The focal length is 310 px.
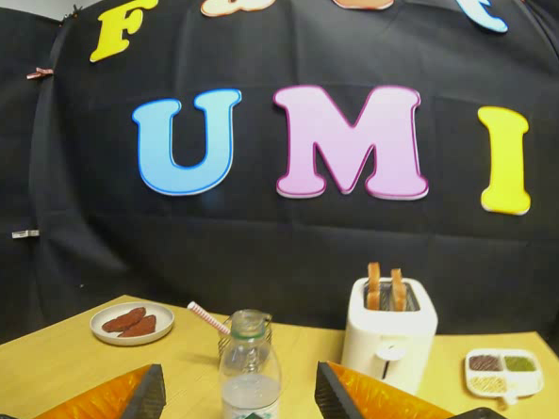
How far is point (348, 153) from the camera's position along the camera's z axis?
64.9 centimetres

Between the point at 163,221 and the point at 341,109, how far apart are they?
542 millimetres

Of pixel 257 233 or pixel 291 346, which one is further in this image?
pixel 257 233

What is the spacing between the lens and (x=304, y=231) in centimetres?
67.4

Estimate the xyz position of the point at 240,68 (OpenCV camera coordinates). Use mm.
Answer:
(-85, -417, 709)

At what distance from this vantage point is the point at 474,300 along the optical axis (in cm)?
58.3

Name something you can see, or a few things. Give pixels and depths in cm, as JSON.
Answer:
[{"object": "red-and-white striped straw", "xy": [205, 316], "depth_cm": 39.6}, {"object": "light wooden table", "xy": [25, 383], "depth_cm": 30.6}]

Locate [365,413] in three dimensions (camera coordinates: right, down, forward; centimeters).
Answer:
(3.4, 8.2, 8.5)

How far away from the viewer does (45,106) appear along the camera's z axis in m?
0.853

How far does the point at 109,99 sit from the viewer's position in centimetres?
80.8

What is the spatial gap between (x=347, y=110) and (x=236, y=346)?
597 millimetres

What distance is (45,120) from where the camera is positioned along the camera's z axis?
853mm

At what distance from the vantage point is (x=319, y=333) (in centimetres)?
55.6

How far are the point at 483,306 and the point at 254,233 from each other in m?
0.588

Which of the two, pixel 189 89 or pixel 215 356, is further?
pixel 189 89

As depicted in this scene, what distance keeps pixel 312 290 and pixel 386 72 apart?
60.9 cm

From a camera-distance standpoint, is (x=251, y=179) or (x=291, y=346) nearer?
(x=291, y=346)

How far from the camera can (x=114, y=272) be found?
33.16 inches
